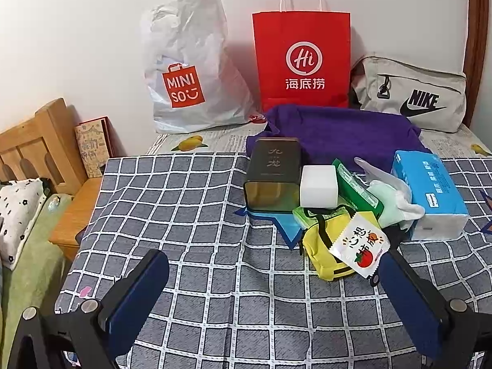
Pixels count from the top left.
Would you say the white sponge block near (318, 188) is narrower than 0.1 meters?
yes

Up or down in the image: which way must the red paper bag near (302, 48) move to reach the blue tissue pack near (445, 218)?
down

Direction in the image for moving the white sponge block near (318, 188) to the red paper bag near (302, 48)? Answer up or down.
up

If someone dragged the red paper bag near (302, 48) to the blue tissue pack near (445, 218), would that drag bring the object closer to the camera or farther from it?
closer

To reach where the white sponge block near (318, 188) sits, must the red paper bag near (302, 48) move closer to the camera or farther from the camera?
closer

Which way, left or right, should the blue tissue pack near (445, 218) be dragged across the image to reach the white sponge block near (318, 188)?
left

Left or right: which way does the red paper bag near (302, 48) travel to reach the blue tissue pack near (445, 218) in this shot?
right

